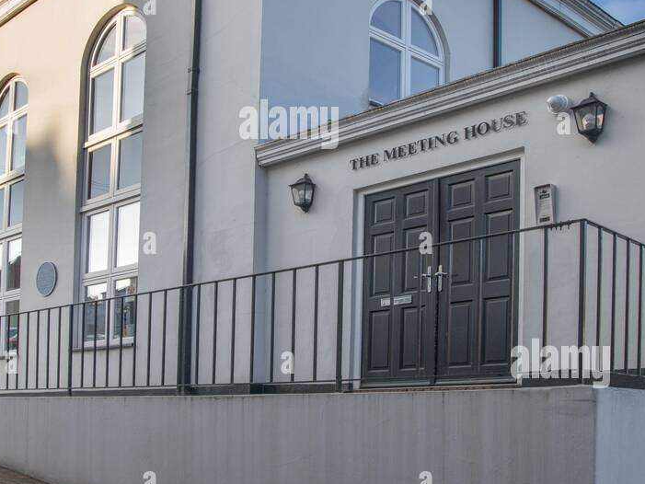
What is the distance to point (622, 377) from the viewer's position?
22.8ft

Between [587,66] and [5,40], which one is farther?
[5,40]

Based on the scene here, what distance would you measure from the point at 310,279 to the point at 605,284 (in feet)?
11.2

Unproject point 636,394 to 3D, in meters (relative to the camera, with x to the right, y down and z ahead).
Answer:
(1.91, 0.92, 6.51)

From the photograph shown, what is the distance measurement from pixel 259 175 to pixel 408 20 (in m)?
3.56

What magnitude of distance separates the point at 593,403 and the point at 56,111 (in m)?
10.3

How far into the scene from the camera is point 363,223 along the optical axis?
33.0ft

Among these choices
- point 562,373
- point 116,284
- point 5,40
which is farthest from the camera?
point 5,40

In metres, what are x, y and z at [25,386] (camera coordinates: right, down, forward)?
(-3.53, 1.71, 12.45)

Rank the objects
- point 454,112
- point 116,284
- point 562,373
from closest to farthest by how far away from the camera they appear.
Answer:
1. point 562,373
2. point 454,112
3. point 116,284

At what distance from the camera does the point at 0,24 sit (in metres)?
16.4

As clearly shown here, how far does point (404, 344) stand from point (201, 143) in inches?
139

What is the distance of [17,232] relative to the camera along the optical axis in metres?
15.4

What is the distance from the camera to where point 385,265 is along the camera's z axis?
996 centimetres

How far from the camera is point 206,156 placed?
37.6 feet

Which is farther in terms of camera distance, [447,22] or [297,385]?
[447,22]

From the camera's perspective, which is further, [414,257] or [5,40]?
[5,40]

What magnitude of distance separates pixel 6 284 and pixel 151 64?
492 centimetres

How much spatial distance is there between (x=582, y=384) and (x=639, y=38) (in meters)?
2.68

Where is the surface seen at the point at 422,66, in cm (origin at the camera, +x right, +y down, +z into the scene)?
(129, -225, 1334)

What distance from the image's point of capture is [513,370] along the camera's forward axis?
8197mm

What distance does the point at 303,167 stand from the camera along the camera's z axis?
10.6m

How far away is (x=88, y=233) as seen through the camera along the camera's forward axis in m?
13.6
